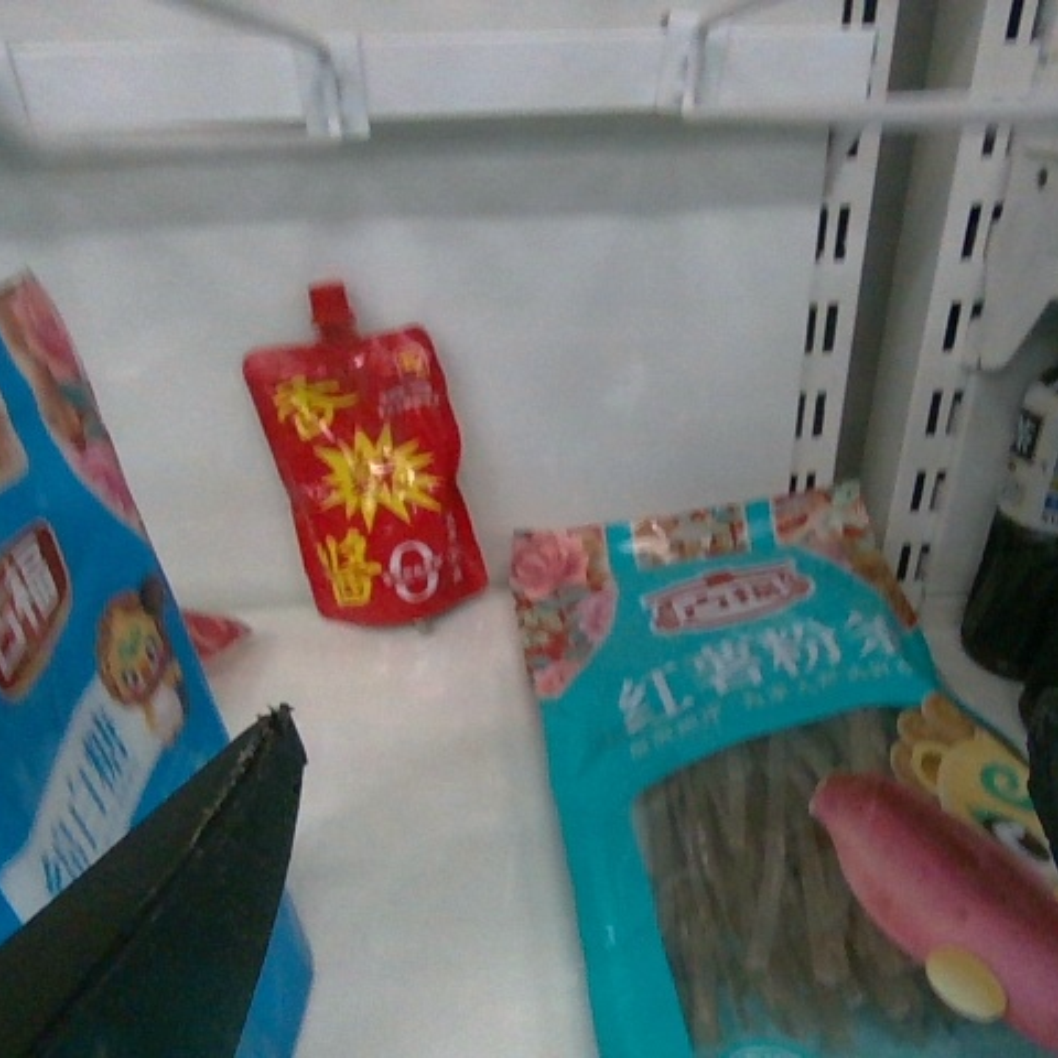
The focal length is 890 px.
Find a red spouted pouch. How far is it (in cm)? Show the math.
Pixel: (364, 472)
Edges: (315, 285), (421, 619)
Size in the image = sqrt((421 - 315)^2 + (619 - 285)^2) = 350 px
Physical size ≈ 17.4 cm
Depth = focal length * physical size / size in the image = 890 * 17.4 / 350 = 44.2 cm
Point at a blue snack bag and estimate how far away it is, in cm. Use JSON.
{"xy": [7, 660], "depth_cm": 18.4}
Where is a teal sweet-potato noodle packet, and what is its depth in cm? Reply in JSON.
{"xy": [781, 770], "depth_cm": 32.0}
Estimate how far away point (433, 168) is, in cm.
39.6
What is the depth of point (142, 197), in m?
0.389
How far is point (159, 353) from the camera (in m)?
0.423
